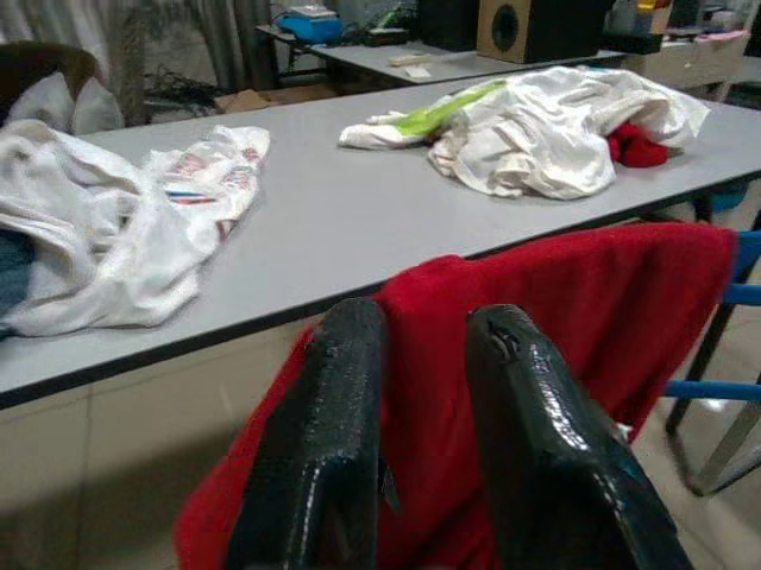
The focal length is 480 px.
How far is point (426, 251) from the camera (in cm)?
46.0
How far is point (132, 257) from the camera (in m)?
0.400
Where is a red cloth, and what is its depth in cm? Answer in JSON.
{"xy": [630, 147], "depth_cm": 67.1}
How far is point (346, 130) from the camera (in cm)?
74.7
